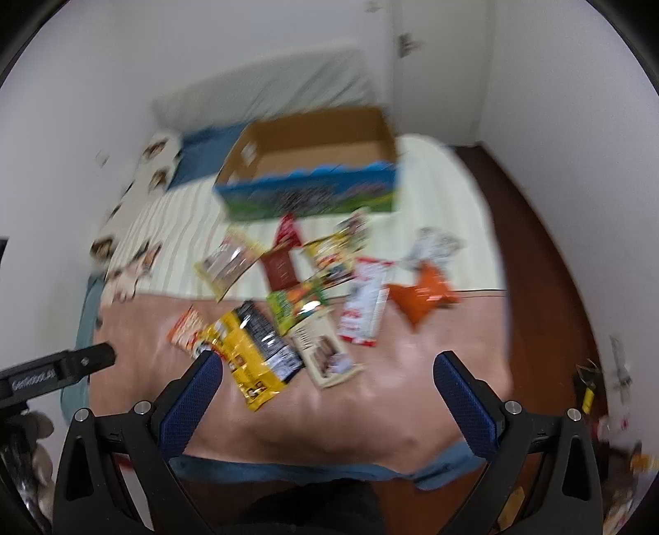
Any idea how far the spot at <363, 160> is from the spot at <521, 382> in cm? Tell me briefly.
Around 102.3 cm, point to point.
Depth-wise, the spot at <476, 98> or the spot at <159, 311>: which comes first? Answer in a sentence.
The nearer one is the spot at <159, 311>.
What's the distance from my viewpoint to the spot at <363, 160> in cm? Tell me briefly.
Somewhere near 48.7 cm.
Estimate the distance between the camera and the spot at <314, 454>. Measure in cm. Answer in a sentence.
I'd say 27.4 cm.
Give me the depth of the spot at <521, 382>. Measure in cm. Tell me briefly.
About 75.4 cm.
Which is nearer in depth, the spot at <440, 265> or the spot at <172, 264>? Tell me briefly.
the spot at <440, 265>
